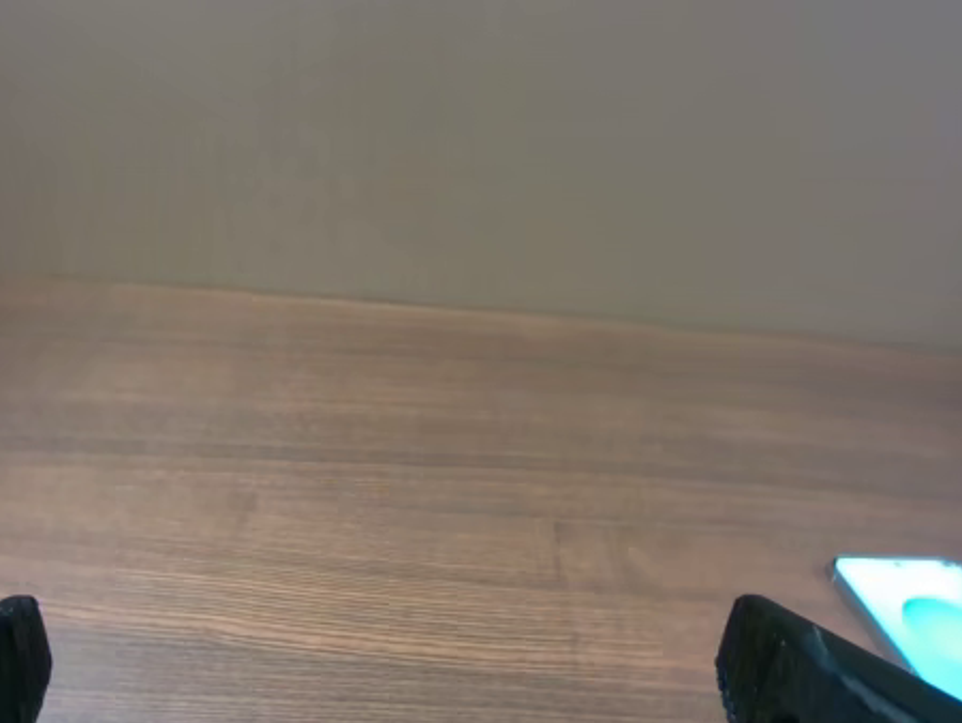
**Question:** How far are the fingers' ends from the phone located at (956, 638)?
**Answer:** 353 mm

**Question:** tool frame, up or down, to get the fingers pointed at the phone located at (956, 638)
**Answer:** down

